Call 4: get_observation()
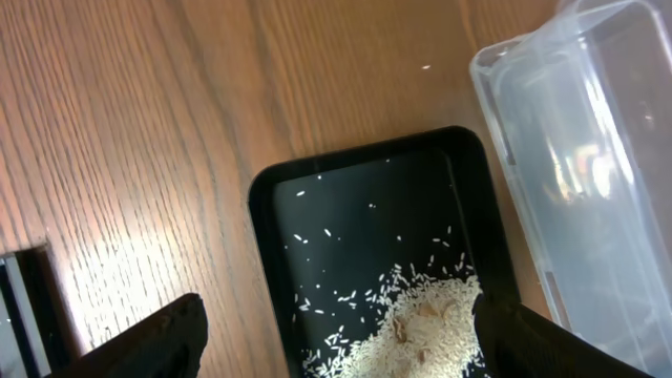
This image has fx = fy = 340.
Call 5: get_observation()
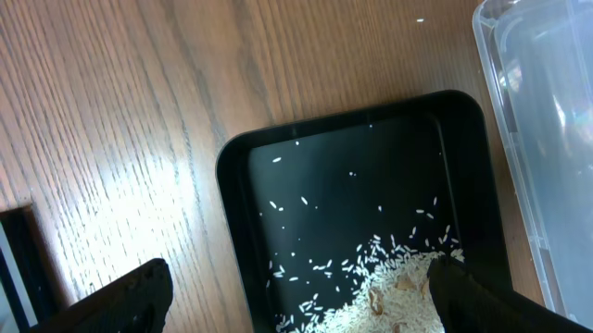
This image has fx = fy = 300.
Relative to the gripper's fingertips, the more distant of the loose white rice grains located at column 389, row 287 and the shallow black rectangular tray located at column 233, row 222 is the loose white rice grains.
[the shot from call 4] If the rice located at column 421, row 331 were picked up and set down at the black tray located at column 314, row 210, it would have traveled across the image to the left.
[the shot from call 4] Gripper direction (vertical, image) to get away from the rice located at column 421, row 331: up.
